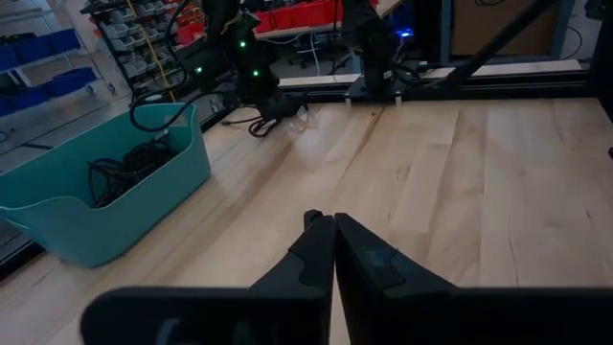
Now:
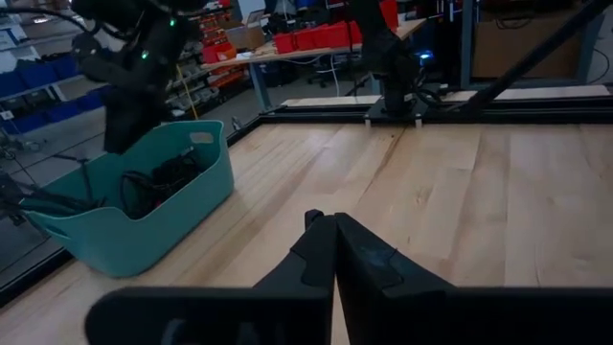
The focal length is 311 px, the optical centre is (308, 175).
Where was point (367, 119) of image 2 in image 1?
[347, 98]
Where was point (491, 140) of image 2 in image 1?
[469, 116]
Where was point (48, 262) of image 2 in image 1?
[18, 254]
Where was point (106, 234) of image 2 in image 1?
[78, 222]
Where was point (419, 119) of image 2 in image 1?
[398, 96]
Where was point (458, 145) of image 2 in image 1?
[437, 121]
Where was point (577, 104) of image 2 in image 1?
[550, 79]
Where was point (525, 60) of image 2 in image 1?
[502, 35]
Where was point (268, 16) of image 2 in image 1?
out of view
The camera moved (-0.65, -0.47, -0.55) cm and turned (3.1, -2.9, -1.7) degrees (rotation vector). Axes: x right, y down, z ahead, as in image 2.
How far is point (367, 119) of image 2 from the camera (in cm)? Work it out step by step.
In image 1: (347, 98)
Lens distortion: small
Without the rotation = (347, 98) rotated by (-3.1, 2.9, 1.7) degrees = (365, 117)
Disparity in x = 365 - 367 = -2 px, too small to triangulate
Estimated depth ≈ 68.1 cm
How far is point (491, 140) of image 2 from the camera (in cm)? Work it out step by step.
In image 1: (469, 116)
Lens distortion: small
Without the rotation = (469, 116) rotated by (-3.1, 2.9, 1.7) degrees = (490, 137)
Disparity in y = 137 - 140 = -3 px, too small to triangulate
Estimated depth ≈ 52.8 cm
